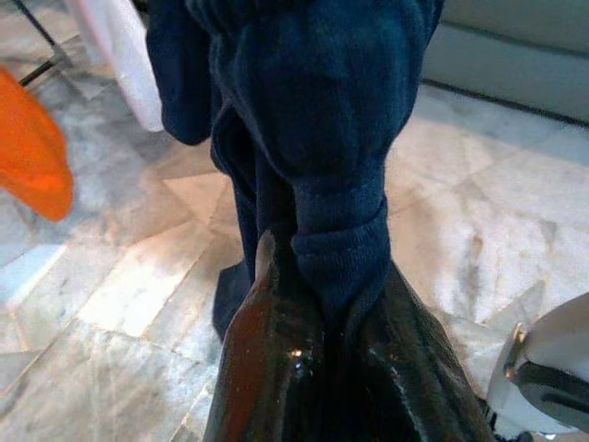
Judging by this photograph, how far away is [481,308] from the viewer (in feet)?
2.552

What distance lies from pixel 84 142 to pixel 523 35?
116.6 centimetres

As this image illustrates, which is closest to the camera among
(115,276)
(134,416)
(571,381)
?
(571,381)

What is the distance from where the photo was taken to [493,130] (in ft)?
3.488

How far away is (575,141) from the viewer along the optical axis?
103.9cm

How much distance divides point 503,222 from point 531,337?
59.9 centimetres

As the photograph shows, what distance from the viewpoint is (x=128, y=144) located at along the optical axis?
1019 mm

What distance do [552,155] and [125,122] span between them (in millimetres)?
1206

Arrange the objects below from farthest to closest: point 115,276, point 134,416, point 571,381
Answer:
1. point 115,276
2. point 134,416
3. point 571,381

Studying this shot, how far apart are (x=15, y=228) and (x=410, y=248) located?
94.1 centimetres

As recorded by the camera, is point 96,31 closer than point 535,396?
No

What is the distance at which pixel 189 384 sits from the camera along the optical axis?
0.690m

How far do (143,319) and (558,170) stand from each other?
1094 millimetres

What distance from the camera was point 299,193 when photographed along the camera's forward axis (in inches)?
2.53

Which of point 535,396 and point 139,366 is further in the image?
point 139,366

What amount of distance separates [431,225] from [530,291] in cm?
25.2

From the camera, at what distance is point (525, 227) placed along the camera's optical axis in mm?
887

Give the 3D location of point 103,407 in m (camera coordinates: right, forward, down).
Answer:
(-0.354, 0.671, 0.346)

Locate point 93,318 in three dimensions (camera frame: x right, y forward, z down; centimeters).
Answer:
(-42.3, 76.3, 20.7)

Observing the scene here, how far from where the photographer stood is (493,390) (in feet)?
1.429

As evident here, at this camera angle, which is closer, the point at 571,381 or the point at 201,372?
the point at 571,381

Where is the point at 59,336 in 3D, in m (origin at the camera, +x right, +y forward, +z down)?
(-0.482, 0.745, 0.239)

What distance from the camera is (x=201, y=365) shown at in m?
0.709
